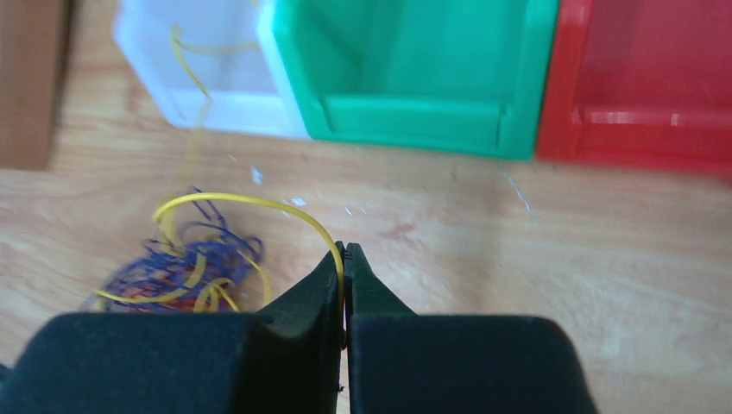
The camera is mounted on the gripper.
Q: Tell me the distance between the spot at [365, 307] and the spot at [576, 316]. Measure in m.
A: 0.149 meters.
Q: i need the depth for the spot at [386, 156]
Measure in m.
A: 0.232 meters.
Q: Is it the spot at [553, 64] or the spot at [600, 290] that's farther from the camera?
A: The spot at [600, 290].
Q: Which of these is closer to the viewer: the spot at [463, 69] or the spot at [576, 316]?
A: The spot at [576, 316].
